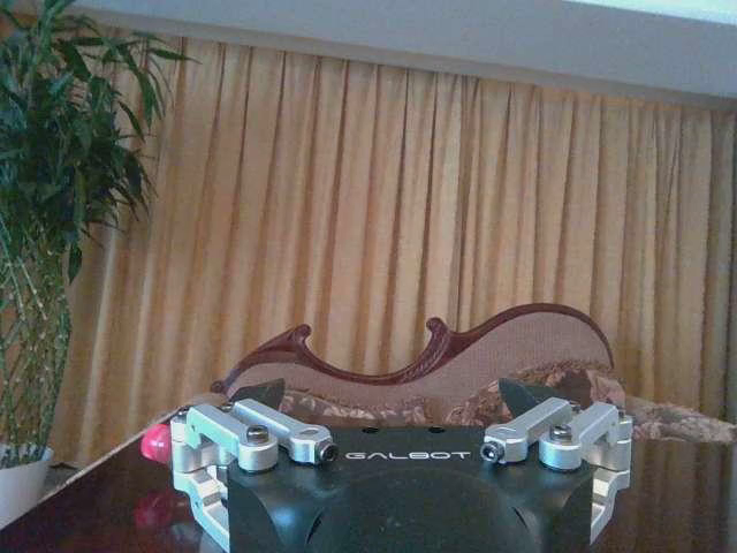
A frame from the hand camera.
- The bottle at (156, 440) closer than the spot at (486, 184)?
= Yes
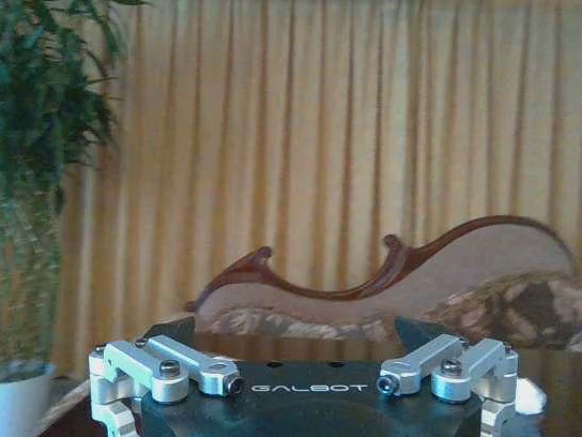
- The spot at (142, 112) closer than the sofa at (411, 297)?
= No
